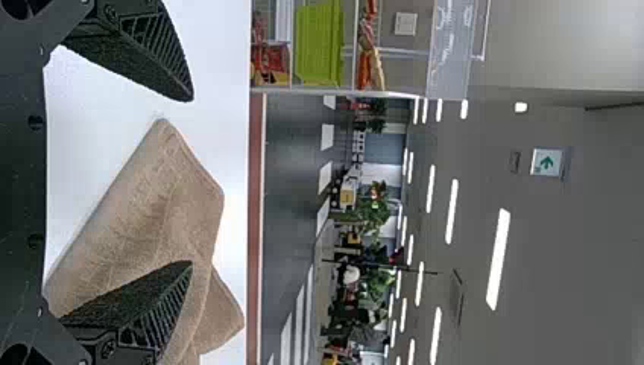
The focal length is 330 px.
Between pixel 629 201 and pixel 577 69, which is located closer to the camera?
pixel 577 69

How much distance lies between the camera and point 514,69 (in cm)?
191.7

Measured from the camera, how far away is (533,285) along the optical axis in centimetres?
329.2

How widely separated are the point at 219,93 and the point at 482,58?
5.647 ft

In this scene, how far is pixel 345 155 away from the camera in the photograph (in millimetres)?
9097

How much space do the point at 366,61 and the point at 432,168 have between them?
300.29 inches

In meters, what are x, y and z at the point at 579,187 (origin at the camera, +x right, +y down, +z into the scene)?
(2.122, 0.055, 2.686)

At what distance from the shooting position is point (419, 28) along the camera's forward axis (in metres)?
1.980

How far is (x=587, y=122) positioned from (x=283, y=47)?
2.579 metres

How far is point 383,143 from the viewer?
9095 millimetres

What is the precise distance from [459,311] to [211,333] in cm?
598.9

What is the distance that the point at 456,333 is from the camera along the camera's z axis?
5605 mm

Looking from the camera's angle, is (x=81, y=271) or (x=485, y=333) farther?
(x=485, y=333)

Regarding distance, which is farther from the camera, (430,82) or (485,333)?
(485,333)

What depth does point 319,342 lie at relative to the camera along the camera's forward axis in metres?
8.001

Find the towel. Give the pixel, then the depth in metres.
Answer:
[143, 206], 0.319 metres

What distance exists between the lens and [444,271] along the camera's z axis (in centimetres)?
670.8

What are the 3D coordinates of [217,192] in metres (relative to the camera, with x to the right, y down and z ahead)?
(-0.133, 0.014, 0.420)
